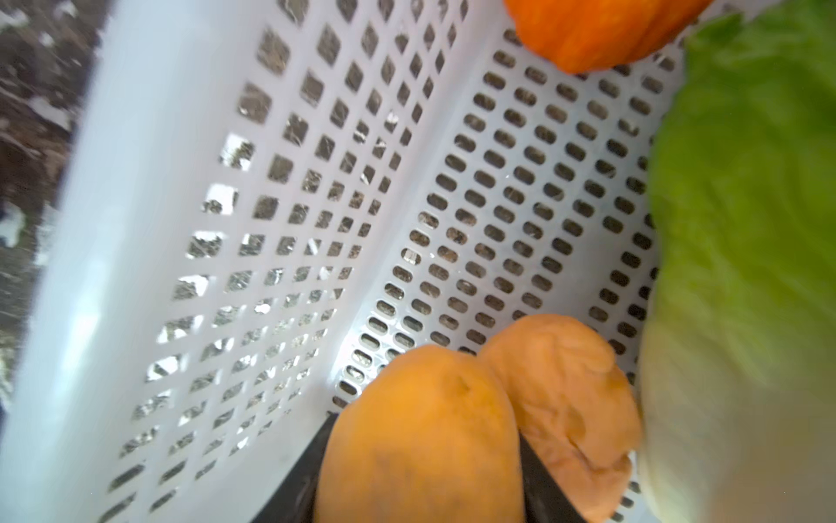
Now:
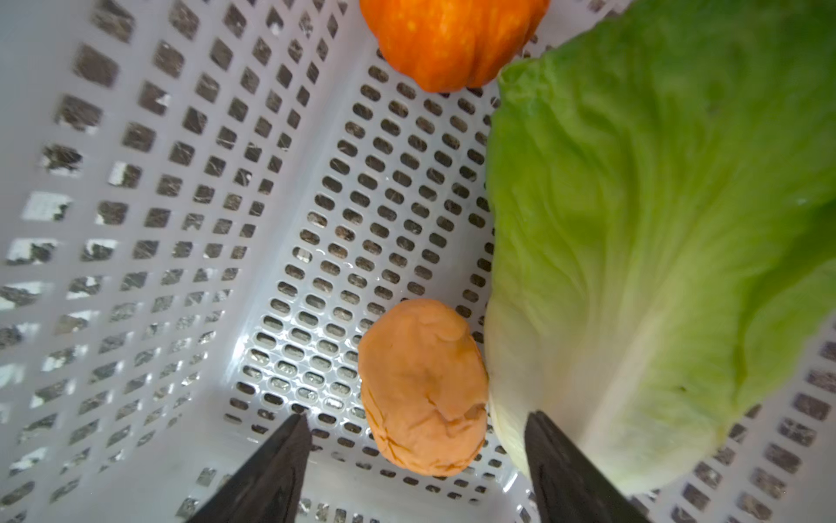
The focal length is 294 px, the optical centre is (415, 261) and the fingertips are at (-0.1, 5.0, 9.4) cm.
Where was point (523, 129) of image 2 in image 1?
[742, 100]
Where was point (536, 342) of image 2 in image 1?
[738, 390]
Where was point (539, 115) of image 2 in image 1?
[779, 79]
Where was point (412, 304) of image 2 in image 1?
[546, 321]
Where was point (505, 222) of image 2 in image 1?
[693, 227]
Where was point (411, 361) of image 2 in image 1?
[549, 391]
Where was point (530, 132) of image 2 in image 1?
[758, 104]
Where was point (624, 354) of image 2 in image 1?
out of view
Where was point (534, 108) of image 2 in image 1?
[769, 70]
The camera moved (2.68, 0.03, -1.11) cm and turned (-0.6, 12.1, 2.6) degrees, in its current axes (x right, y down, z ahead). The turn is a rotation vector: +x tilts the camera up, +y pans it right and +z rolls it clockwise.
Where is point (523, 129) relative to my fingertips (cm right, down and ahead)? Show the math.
In image 1: (742, 100)
Lens distortion: small
Corrected for the turn = (742, 100) rotated by (0.6, -12.1, -2.6) degrees = (623, 113)
Disparity in x = 623 - 523 = 100 px
Pixels from centre = 623 - 415 = 208 px
Depth = (focal length · move right - pixels from centre · move ahead) / disparity = (294 · 2.68 - 208 · (-1.11)) / 100 = (787.92 - (-230.88)) / 100 = 1018.8 / 100 = 10.2 cm
Right of the camera ≈ 3.7 cm
Down from the camera ≈ -4.3 cm
Offset = (right, down, depth) - fingertips = (3.7, -4.3, 10.2) - (-0.1, 5.0, 9.4) = (3.8, -9.3, 0.8) cm
Between the fingers? no
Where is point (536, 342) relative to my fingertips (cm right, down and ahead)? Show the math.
In image 1: (738, 390)
Lens distortion: small
Corrected for the turn = (738, 390) rotated by (0.6, -12.1, -2.6) degrees = (629, 353)
Disparity in x = 629 - 536 = 93 px
Pixels from centre = 629 - 415 = 214 px
Depth = (focal length · move right - pixels from centre · move ahead) / disparity = (294 · 2.68 - 214 · (-1.11)) / 93 = (787.92 - (-237.54)) / 93 = 1025.46 / 93 = 11.0 cm
Right of the camera ≈ 4.6 cm
Down from the camera ≈ 2.9 cm
Offset = (right, down, depth) - fingertips = (4.6, 2.9, 11.0) - (-0.1, 5.0, 9.4) = (4.7, -2.1, 1.6) cm
Between the fingers? no
